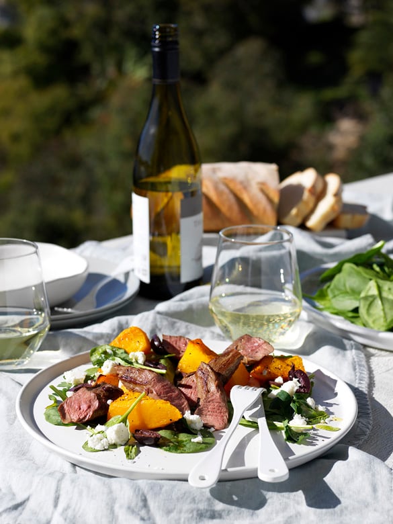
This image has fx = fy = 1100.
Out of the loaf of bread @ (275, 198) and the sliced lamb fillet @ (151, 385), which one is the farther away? The loaf of bread.
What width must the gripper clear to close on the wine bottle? 7.4 cm.
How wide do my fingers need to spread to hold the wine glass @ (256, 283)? 8.2 cm.
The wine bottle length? 30.7 cm.
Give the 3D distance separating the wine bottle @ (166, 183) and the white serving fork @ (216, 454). 55.1 cm.
